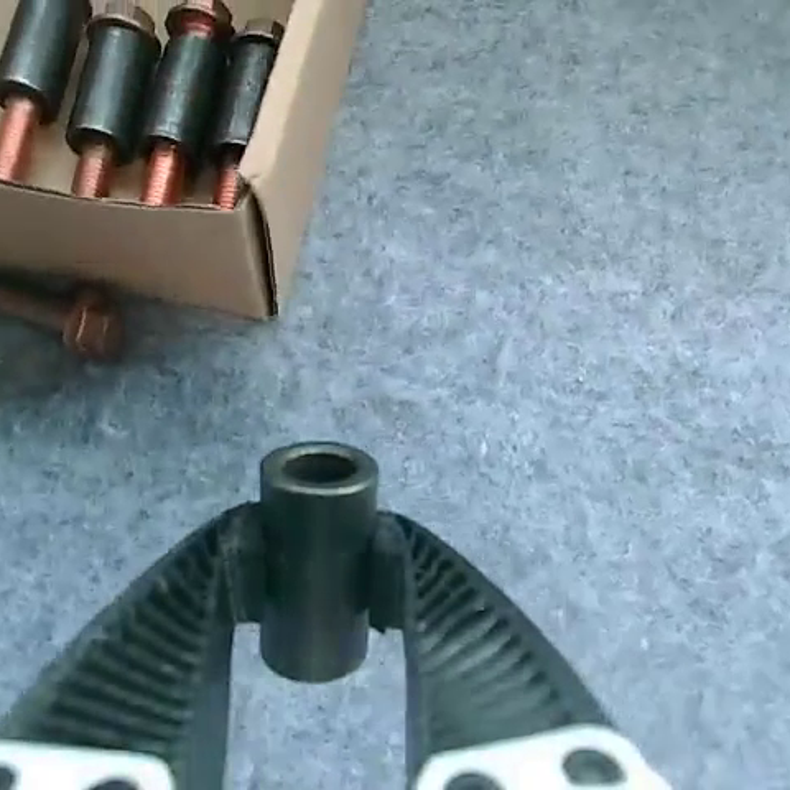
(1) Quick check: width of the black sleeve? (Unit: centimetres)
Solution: 1.7
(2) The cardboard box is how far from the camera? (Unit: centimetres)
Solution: 17.0
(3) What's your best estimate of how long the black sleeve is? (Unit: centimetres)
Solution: 4.0
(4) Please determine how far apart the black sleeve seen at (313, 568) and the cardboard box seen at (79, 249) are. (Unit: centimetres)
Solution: 10.1
